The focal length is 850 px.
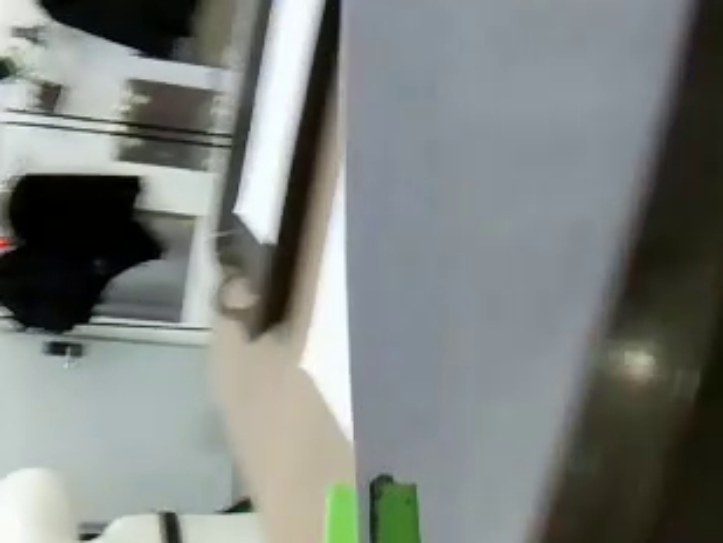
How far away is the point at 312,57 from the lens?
710mm

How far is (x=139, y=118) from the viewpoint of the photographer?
441.3cm

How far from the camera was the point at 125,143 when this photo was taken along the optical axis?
4.492m

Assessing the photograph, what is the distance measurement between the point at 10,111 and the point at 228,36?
1.242 meters

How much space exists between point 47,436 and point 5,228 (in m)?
1.310

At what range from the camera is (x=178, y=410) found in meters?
5.025

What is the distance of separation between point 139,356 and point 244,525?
415.5 cm

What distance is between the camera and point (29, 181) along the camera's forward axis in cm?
435.3

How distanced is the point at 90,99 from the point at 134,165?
17.95 inches

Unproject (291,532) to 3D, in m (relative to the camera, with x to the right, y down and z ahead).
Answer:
(-0.055, 0.203, 0.636)

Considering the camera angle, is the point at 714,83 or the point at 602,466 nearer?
the point at 714,83

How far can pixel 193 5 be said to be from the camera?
4.153 m

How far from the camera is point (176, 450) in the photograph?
5039 millimetres

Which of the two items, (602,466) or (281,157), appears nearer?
(602,466)

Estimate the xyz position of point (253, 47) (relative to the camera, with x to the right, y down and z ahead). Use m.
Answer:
(-0.119, -0.248, 0.912)

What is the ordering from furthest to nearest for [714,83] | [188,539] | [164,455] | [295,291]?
[164,455] > [188,539] > [295,291] > [714,83]

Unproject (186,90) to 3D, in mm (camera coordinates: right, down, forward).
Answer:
(-947, -980, 4435)

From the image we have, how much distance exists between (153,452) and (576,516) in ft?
16.513

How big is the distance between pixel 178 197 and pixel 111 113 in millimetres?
636

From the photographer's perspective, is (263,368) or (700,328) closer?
(700,328)

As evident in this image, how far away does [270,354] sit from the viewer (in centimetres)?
74.8

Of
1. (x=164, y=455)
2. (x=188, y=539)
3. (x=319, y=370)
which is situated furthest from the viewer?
(x=164, y=455)

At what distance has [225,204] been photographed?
0.922m
